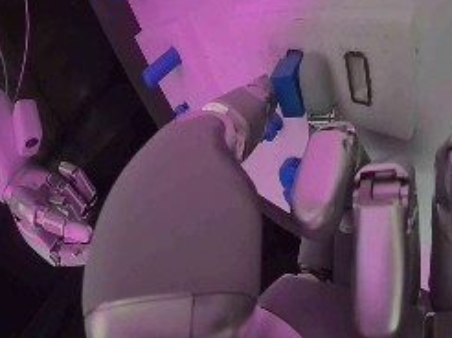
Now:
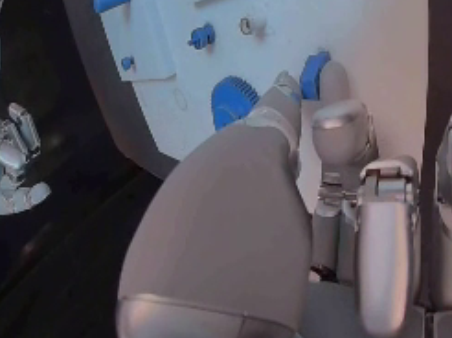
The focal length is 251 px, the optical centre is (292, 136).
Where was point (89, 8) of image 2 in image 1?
[124, 29]
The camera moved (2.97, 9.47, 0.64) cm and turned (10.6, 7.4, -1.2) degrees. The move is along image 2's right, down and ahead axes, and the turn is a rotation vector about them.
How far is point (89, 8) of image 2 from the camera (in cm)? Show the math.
Same point in image 1: (124, 29)
Lens distortion: too large to triangulate
Depth by eye ~ 33.7 cm
